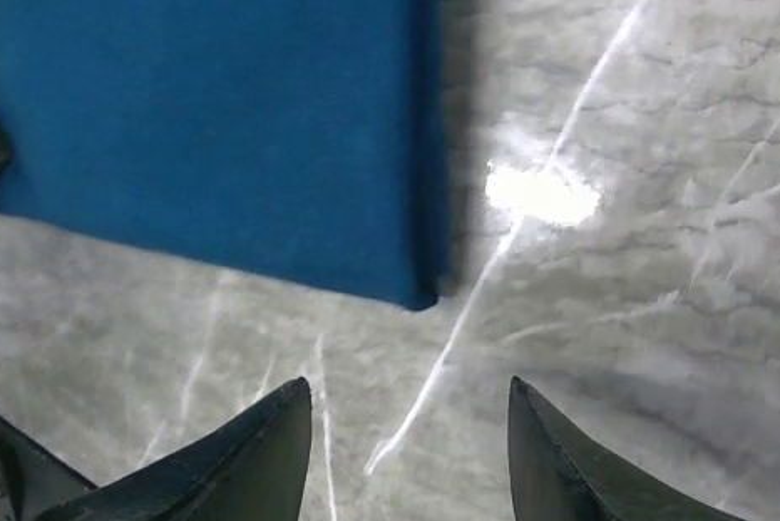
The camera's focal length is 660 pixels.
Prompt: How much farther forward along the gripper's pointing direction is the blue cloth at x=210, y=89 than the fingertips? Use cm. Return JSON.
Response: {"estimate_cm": 6.6}

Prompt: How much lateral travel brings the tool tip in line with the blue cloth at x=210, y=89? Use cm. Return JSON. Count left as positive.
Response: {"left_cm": 5.0}

